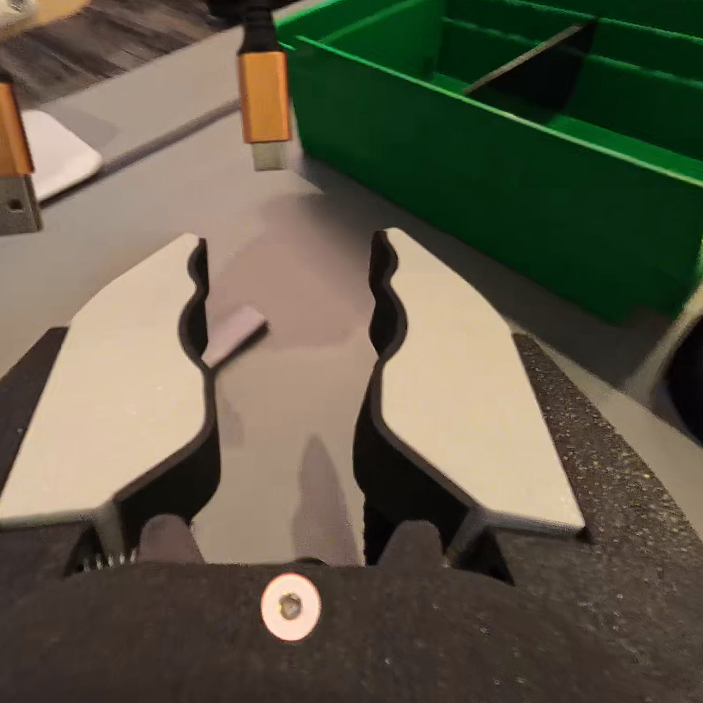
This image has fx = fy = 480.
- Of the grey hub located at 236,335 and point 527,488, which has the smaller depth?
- Point 527,488
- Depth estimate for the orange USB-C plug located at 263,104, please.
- 11.6 cm
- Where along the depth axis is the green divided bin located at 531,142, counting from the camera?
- 22.7 cm
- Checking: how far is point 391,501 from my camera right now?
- 7.9 cm
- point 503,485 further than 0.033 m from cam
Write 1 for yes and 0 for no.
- 1
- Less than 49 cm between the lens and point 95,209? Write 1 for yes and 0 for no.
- 1
